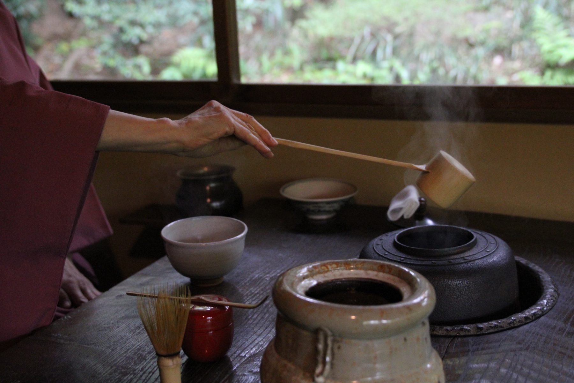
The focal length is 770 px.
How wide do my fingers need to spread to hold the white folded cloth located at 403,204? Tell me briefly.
Just about 4.2 cm.
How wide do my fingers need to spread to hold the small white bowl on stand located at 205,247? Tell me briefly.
Just about 11.1 cm.
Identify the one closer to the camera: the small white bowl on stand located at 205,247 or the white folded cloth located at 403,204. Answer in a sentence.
The small white bowl on stand is nearer the lens.
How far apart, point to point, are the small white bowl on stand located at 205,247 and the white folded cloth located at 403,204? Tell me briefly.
Best guess: 37.4 cm.
